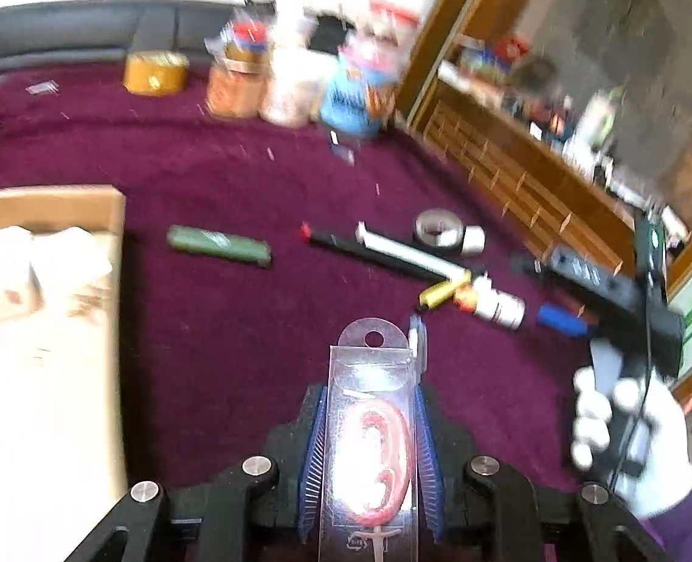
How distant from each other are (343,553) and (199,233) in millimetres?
244

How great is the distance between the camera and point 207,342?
21.8 cm

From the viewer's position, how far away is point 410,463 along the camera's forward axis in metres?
0.094

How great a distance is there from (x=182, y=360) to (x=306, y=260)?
0.140 meters

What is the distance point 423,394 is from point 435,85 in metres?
1.585

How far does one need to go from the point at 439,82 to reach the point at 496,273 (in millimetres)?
1264

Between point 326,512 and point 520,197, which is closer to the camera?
point 326,512

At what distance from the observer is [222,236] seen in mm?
277

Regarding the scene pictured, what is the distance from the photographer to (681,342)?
0.164m

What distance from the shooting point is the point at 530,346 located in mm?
333

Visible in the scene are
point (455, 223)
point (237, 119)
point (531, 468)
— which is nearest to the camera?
point (531, 468)

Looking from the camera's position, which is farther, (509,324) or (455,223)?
(455,223)

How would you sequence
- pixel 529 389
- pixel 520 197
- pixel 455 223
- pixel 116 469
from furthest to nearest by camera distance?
pixel 520 197, pixel 455 223, pixel 529 389, pixel 116 469

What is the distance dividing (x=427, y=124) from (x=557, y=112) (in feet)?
1.870

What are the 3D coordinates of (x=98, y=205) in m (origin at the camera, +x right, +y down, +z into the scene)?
(-0.183, -0.057, 0.227)

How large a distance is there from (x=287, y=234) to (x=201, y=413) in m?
0.184

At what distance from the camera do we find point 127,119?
1.280 feet

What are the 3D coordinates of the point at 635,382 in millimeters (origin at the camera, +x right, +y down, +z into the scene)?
(199, 68, 193)

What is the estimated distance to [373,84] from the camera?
0.469 metres

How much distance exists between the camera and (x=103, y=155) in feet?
1.043

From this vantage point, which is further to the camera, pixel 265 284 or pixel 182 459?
pixel 265 284

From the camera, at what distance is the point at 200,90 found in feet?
1.741

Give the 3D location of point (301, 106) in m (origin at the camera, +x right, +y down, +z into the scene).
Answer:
(-0.068, -0.258, 0.504)
